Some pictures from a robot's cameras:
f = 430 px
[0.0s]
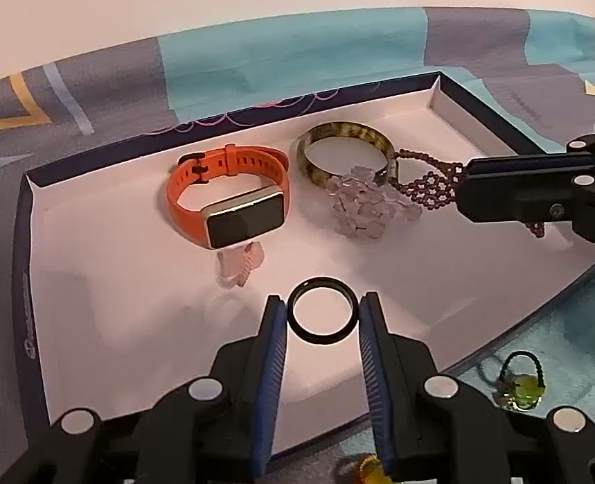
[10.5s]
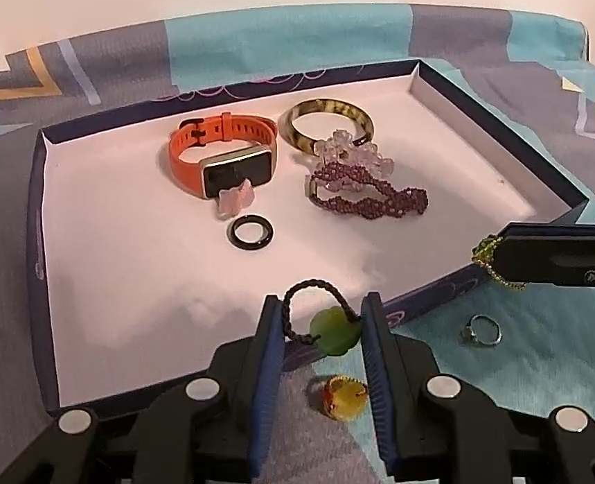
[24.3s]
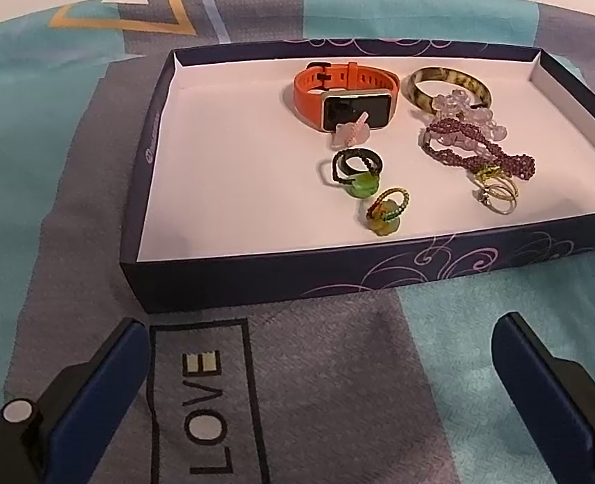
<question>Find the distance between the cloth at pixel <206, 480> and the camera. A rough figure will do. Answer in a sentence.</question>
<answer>In this image, the depth of the cloth at pixel <206, 480> is roughly 0.12 meters.</answer>
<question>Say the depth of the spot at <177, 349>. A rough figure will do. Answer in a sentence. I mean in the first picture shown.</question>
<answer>The spot at <177, 349> has a depth from the camera of 0.18 meters.</answer>
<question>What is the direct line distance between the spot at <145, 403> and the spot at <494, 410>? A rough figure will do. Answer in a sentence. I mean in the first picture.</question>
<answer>Taking depth into account, the spot at <145, 403> and the spot at <494, 410> are 0.14 meters apart.</answer>
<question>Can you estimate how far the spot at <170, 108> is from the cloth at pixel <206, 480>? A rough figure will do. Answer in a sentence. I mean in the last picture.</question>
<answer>The actual distance between the cloth at pixel <206, 480> and the spot at <170, 108> is close to 0.22 meters.</answer>
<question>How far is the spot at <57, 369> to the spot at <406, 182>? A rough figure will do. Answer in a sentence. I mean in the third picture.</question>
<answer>The Euclidean distance from the spot at <57, 369> to the spot at <406, 182> measures 0.19 meters.</answer>
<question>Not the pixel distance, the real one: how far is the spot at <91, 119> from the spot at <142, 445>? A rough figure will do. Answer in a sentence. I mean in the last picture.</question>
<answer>The distance from the spot at <91, 119> to the spot at <142, 445> is 0.21 meters.</answer>
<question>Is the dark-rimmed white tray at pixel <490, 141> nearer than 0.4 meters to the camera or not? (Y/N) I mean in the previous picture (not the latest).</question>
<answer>Y.</answer>
